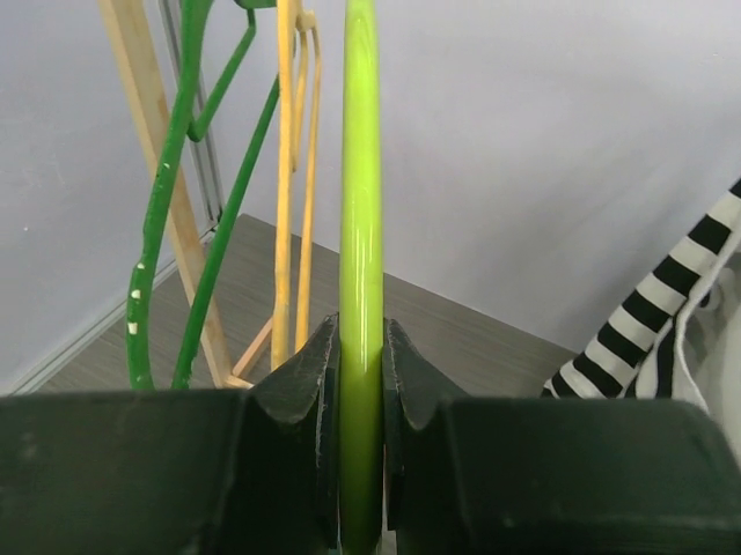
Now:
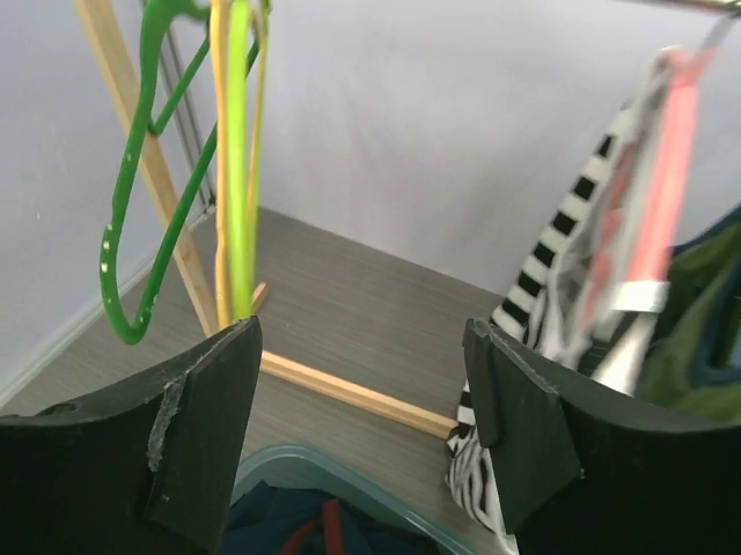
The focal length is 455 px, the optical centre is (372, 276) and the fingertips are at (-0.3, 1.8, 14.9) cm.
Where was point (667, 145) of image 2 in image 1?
out of view
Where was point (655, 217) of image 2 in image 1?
out of view
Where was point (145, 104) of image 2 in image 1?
[185, 100]
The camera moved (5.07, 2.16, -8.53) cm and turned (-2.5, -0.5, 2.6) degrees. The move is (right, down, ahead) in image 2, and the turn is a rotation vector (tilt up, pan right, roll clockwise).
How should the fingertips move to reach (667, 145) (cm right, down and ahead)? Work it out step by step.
Match in image 1: out of view, so can't triangulate
Depth ≈ 20.9 cm
Right of the camera ≈ 13.8 cm
Down from the camera ≈ -6.2 cm
From the fingertips = (right, down, depth) − fingertips = (13.8, -6.2, 20.9) − (-0.3, 1.8, 14.9) = (14.1, -8.0, 6.0) cm
Would closing now pinch that exact spot? no
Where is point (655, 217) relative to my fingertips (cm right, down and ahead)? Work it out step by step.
Match in image 1: out of view, so can't triangulate
Depth ≈ 19.1 cm
Right of the camera ≈ 12.1 cm
Down from the camera ≈ -2.5 cm
From the fingertips = (right, down, depth) − fingertips = (12.1, -2.5, 19.1) − (-0.3, 1.8, 14.9) = (12.4, -4.3, 4.2) cm
Would closing now pinch that exact spot? no
